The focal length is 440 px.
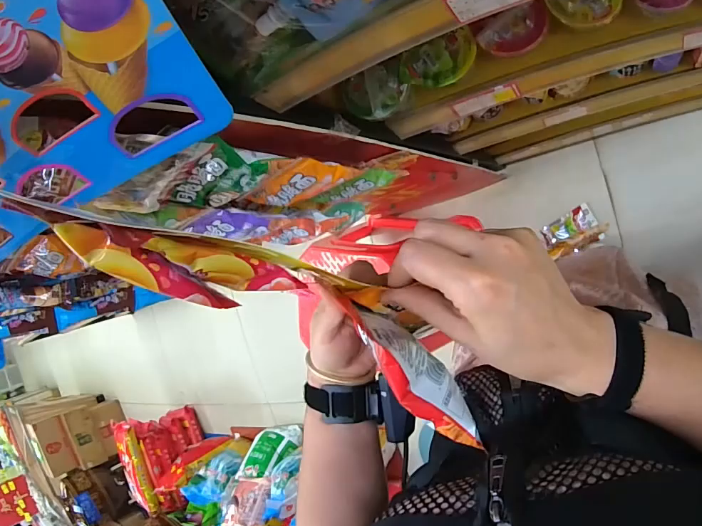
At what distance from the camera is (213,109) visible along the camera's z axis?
228 millimetres

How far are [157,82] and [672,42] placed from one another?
0.574 meters

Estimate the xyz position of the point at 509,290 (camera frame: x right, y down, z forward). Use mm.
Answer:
(77, 14, 204)

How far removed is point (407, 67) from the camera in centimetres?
48.4

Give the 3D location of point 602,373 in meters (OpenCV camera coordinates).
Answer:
(0.139, 0.065, 0.212)

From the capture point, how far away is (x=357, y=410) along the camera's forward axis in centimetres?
37.9

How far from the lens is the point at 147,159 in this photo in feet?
0.791

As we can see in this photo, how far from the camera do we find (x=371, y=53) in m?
0.336

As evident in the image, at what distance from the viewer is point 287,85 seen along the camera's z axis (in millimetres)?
370

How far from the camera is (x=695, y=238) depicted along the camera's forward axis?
3.293ft

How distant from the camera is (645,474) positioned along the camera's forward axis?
17.1cm

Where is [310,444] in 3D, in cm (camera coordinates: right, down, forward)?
(-4.2, 16.6, 38.0)

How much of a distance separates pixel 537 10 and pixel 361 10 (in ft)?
0.787

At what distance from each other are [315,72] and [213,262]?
0.738 ft

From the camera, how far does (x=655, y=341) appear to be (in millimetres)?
216
